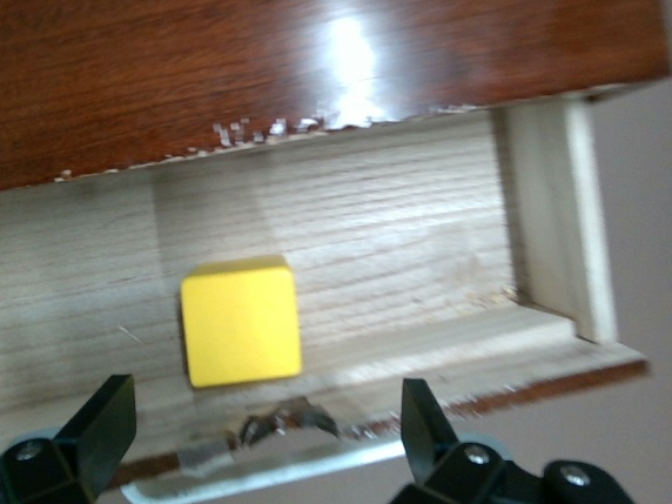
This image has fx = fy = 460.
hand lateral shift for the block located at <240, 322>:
left 1.6 centimetres
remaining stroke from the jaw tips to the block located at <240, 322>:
3.6 centimetres
